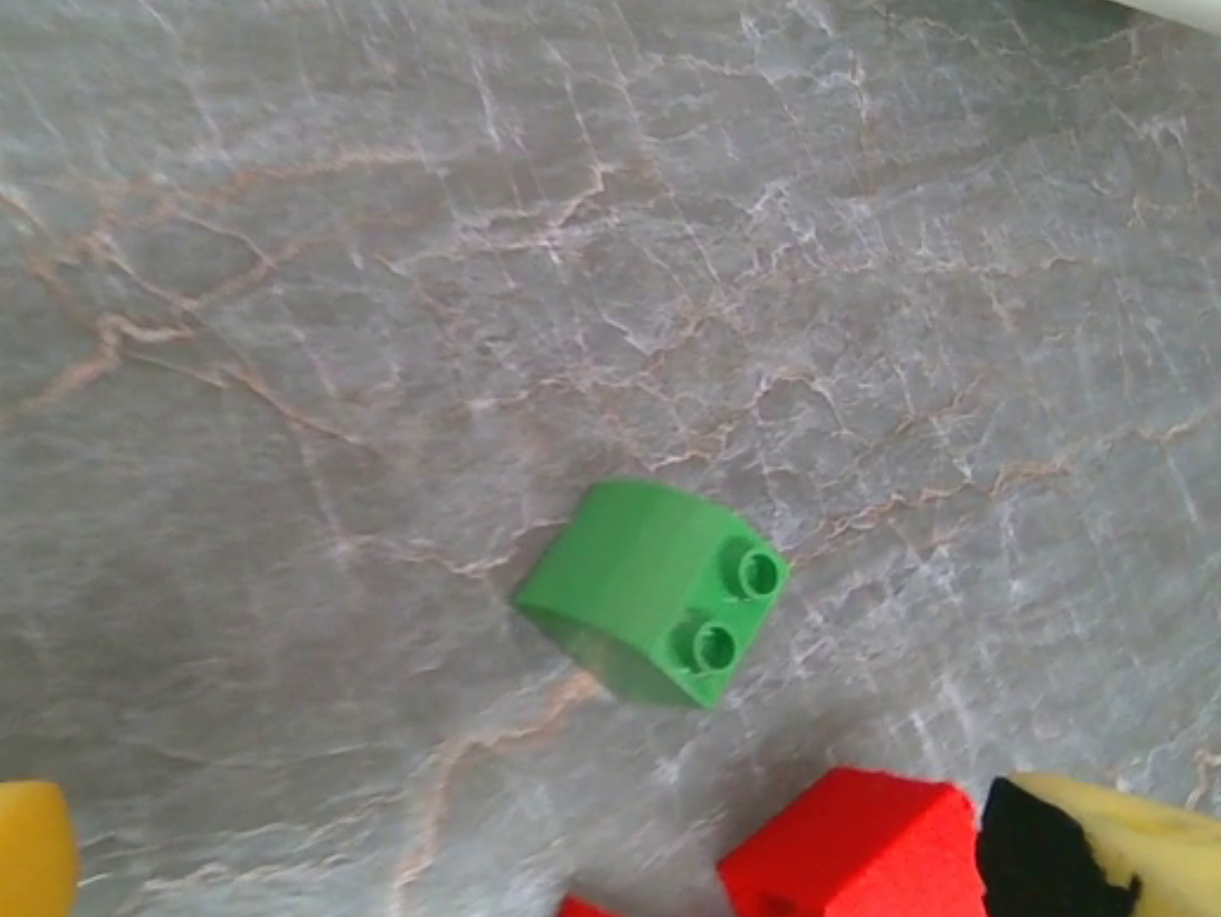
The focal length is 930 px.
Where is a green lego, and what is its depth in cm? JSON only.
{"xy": [656, 585], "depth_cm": 16.1}
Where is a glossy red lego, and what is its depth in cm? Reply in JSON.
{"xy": [856, 894], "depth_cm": 16.1}
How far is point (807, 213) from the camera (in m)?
0.223
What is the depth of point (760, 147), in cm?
22.1
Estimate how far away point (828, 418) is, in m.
0.216
